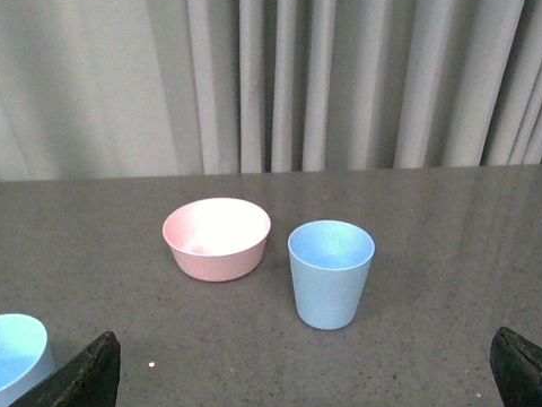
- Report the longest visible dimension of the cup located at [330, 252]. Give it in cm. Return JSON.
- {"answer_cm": 10.4}
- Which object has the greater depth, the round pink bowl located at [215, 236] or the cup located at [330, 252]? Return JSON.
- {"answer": "round pink bowl"}
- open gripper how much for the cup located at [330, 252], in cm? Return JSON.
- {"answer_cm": 6.4}
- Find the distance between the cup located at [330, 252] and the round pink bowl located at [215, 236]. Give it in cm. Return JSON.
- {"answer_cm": 17.0}
